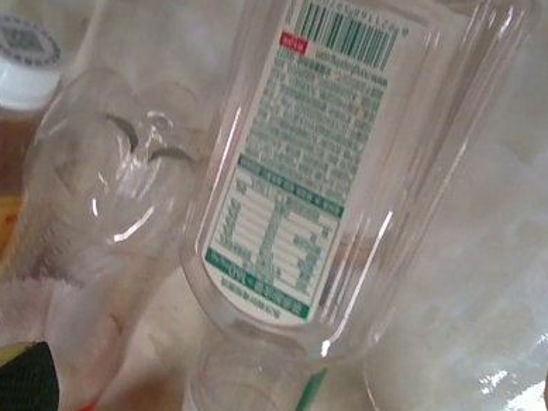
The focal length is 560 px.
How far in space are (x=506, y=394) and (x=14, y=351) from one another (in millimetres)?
150

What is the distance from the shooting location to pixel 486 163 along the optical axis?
0.156m

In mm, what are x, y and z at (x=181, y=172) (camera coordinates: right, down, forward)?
(-29, -11, 178)

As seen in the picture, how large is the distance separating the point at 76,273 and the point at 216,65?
0.282 feet

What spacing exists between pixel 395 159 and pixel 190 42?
0.348 ft

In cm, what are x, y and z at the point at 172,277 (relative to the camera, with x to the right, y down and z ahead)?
(-4.1, 2.9, 22.8)

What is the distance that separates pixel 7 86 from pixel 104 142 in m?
0.036

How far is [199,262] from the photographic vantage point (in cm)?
14.2

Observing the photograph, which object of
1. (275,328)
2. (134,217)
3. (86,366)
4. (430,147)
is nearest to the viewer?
(430,147)

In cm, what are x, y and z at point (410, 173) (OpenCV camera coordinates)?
(2.8, -0.6, 11.2)

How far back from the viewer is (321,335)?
0.450 ft

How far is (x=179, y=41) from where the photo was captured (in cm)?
19.0

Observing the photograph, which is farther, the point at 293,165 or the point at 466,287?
the point at 466,287

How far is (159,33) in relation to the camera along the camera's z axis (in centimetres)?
19.3

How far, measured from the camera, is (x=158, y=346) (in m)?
0.245

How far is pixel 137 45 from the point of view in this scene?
19.9 cm

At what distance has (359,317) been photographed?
13.5 cm

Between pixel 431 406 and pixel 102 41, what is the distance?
0.578 ft

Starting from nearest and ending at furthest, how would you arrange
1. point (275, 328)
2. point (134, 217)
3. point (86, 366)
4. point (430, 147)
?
1. point (430, 147)
2. point (275, 328)
3. point (134, 217)
4. point (86, 366)

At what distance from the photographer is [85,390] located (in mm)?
215

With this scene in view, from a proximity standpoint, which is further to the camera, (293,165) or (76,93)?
(76,93)

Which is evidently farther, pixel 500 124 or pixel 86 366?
pixel 86 366

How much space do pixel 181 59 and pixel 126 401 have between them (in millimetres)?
162
